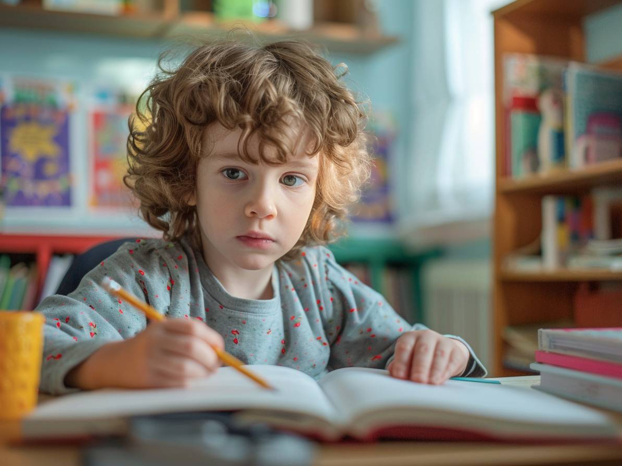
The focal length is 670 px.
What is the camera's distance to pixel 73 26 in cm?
252

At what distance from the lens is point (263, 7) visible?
2650mm

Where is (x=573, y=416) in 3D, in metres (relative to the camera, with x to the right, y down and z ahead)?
(0.20, 0.14, 0.51)

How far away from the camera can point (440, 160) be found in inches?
104

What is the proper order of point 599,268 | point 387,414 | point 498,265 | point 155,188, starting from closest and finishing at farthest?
1. point 387,414
2. point 155,188
3. point 599,268
4. point 498,265

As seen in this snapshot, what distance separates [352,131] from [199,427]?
2.36ft

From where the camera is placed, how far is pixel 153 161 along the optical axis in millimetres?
1054

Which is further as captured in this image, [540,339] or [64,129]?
[64,129]

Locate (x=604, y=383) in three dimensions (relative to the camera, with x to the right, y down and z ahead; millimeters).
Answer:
(290, 148, 660)

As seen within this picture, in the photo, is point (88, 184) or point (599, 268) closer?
point (599, 268)

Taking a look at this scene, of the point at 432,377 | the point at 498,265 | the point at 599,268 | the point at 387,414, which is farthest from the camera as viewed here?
the point at 498,265

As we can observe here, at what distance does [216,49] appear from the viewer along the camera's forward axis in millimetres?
1054

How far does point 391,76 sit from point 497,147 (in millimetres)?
1208

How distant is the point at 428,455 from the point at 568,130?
4.90 ft

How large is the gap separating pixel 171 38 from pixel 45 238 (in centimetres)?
94

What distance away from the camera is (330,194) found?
1123 millimetres

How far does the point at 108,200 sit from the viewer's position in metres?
2.64

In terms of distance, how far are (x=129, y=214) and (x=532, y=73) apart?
59.7 inches

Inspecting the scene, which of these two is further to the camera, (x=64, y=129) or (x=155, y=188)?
(x=64, y=129)

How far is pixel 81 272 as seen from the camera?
1108mm

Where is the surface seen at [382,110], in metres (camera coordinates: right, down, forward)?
(0.32, -0.55, 3.01)

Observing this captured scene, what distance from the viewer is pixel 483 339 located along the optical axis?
8.02 feet

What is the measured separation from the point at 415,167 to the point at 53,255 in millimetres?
1504
